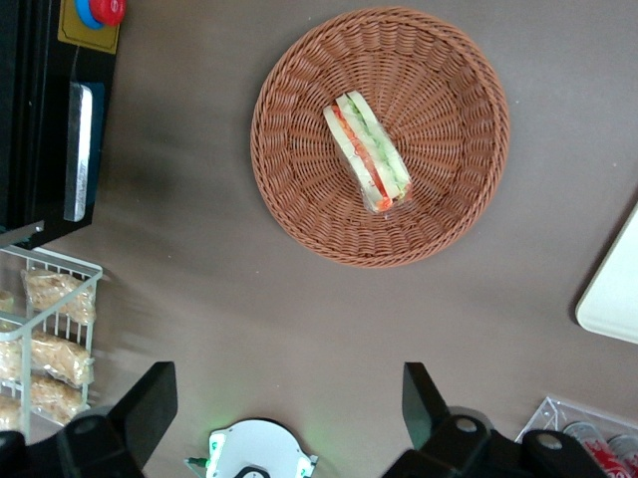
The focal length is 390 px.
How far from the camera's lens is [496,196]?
19.93 inches

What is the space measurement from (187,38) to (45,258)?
39.3 centimetres

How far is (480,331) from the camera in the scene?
581mm

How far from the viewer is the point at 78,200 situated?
0.437 metres

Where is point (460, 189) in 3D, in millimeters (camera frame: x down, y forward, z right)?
(-68, 479, 172)

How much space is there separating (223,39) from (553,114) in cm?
40.9

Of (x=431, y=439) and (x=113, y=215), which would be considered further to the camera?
(x=113, y=215)

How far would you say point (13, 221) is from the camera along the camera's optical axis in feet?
1.351

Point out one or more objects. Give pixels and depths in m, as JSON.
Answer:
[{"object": "sandwich", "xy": [366, 151], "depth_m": 0.414}, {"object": "reddish-brown woven basket", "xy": [300, 214], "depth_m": 0.503}, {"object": "cream tray", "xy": [616, 299], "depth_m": 0.537}]

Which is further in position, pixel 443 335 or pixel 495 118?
pixel 443 335

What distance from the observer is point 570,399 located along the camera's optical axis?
0.610 metres

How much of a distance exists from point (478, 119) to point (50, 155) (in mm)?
476

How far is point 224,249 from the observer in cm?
56.9

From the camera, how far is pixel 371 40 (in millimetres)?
431

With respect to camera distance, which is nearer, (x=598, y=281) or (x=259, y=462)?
(x=598, y=281)

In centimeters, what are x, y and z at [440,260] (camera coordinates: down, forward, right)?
(2.3, 54.6, 16.7)

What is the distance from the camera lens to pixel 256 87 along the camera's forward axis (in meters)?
0.482

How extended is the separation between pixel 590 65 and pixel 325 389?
1.905 ft
